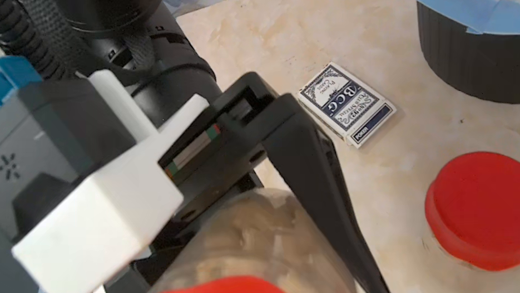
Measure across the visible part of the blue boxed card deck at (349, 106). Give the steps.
True size ≈ 10.3 cm
Endpoints: (317, 74), (376, 132)
Size in pixels = sqrt((376 - 317)^2 + (132 - 74)^2) = 83 px
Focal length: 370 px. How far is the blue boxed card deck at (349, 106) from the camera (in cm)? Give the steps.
Distance = focal length * true size / size in pixels = 370 * 10.3 / 83 = 45.9 cm
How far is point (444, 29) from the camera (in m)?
0.371
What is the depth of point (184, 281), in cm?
8.8
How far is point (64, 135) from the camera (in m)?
0.081
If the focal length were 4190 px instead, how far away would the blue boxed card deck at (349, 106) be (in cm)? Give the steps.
Distance = focal length * true size / size in pixels = 4190 * 10.3 / 83 = 520.0 cm
